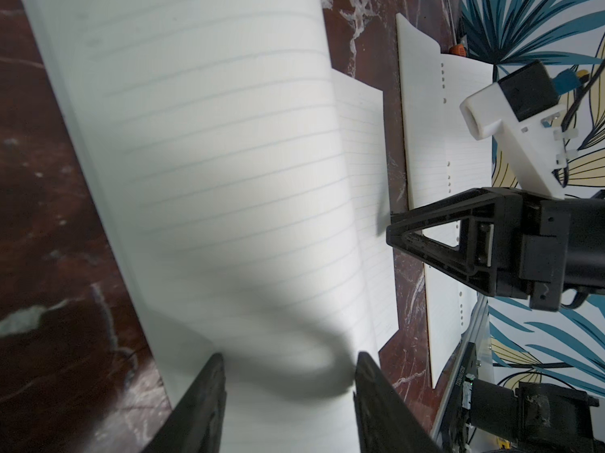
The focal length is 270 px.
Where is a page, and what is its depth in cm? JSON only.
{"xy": [359, 99], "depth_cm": 22.1}
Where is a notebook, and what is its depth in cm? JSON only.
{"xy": [448, 159], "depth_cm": 40.4}
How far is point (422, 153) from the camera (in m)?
0.327
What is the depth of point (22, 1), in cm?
7.8
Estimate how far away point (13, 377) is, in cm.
7.5
